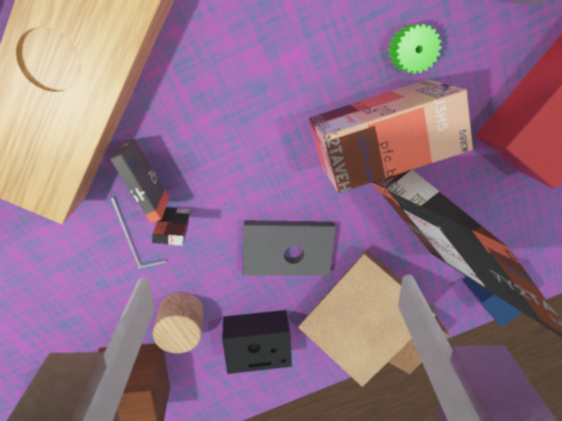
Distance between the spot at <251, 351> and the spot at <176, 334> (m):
0.073 m
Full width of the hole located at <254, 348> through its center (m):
0.012 m
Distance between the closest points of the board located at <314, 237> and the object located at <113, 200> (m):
0.069 m
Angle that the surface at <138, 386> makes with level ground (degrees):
90°
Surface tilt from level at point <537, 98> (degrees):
90°
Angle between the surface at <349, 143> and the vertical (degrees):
90°
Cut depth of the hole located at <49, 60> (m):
0.005 m
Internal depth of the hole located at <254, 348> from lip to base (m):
0.005 m
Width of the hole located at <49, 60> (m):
0.038 m
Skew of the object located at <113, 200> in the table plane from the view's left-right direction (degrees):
79°
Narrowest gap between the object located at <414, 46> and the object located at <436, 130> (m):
0.011 m
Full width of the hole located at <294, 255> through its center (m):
0.019 m
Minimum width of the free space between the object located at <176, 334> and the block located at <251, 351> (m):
0.019 m
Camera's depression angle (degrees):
65°
